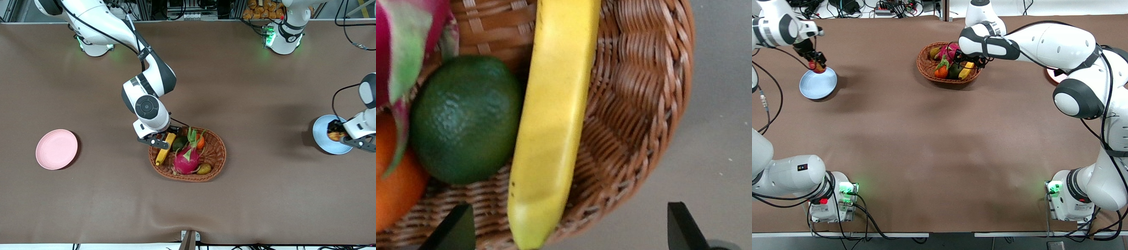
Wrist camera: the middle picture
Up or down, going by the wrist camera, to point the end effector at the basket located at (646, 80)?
up
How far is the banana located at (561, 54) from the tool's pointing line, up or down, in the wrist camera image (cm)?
7.6 centimetres up
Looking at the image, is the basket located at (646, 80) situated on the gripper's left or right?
right
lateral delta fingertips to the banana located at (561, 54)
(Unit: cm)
0.6 centimetres to the left
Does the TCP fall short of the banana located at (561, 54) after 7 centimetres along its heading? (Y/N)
N
